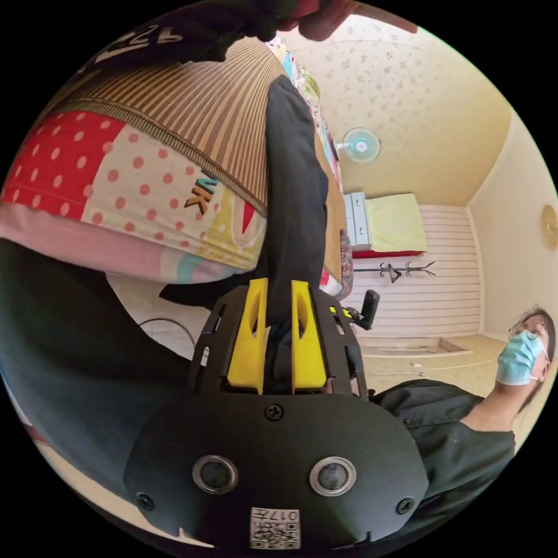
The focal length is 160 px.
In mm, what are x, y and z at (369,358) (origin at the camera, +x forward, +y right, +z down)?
(1809, 1132, 935)

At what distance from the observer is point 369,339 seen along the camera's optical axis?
109.30 inches

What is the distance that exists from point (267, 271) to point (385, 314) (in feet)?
10.26

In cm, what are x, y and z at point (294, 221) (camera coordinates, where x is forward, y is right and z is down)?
(30.2, 2.5, -12.3)

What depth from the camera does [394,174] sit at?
74.70 inches

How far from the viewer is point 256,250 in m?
0.28

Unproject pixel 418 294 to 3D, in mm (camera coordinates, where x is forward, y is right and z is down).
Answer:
(2384, 2526, 175)

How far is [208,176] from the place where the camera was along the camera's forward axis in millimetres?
155

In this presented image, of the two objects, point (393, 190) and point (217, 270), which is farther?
point (393, 190)

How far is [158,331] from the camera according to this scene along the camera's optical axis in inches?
26.52

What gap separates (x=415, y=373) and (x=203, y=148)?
2.01m

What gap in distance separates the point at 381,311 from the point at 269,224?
3.13 meters

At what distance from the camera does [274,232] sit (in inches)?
11.02

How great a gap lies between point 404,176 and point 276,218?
305.8cm

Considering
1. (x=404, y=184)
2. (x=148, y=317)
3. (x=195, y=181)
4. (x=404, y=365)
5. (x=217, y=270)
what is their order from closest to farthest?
(x=195, y=181), (x=217, y=270), (x=148, y=317), (x=404, y=365), (x=404, y=184)

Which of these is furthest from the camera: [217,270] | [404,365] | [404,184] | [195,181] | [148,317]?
[404,184]

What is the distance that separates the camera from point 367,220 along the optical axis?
8.015ft

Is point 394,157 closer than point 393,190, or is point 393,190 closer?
point 394,157

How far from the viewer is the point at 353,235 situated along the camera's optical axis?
254.1 cm

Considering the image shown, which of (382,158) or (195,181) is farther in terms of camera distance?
(382,158)

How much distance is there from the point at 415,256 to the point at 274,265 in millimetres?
3299

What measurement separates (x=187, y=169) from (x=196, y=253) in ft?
0.34

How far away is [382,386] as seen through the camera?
3.488ft
